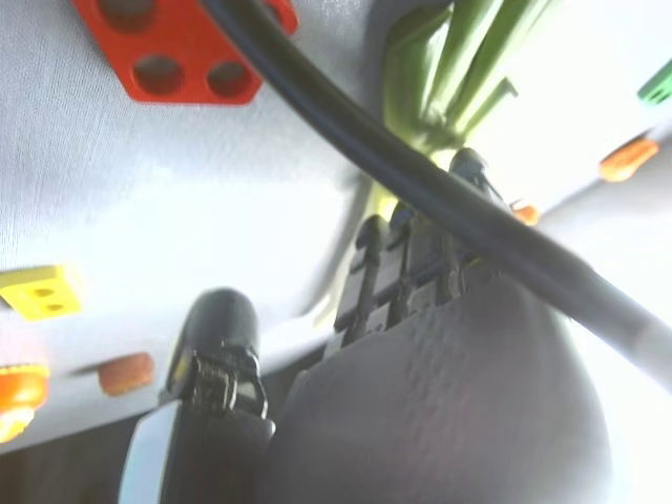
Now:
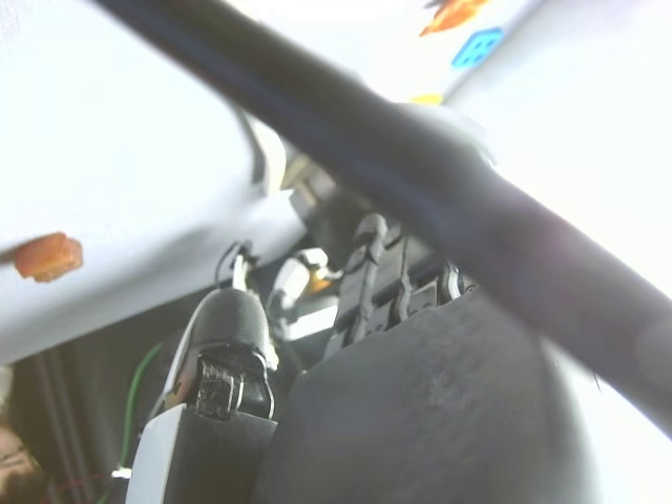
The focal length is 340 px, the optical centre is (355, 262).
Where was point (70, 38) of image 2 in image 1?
[266, 245]
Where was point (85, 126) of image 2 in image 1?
[229, 287]
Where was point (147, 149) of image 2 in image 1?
[253, 299]
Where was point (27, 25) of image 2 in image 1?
[249, 240]
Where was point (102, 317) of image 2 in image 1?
[100, 420]
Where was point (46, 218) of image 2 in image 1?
[145, 342]
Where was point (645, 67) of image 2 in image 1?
[624, 273]
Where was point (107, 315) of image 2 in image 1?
[105, 418]
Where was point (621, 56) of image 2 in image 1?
[605, 261]
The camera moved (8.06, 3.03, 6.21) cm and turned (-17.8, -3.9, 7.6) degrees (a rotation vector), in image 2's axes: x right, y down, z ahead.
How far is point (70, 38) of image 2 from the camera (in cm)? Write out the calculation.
Same point in image 1: (266, 245)
Lens distortion: too large to triangulate
Estimated depth: about 15.0 cm
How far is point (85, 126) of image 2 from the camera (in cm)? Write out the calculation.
Same point in image 1: (229, 287)
Lens distortion: small
Corrected for the turn = (229, 287) rotated by (17.8, 3.9, -7.6) degrees = (250, 196)
Disparity in x = 250 - 85 = 165 px
Pixels from centre = 250 - 355 = -105 px
Depth = (focal length * move right - pixels from centre * move ahead) / disparity = (340 * 8.06 - (-105) * 6.21) / 165 = (2740.4 - (-652.05)) / 165 = 3392.45 / 165 = 20.6 cm
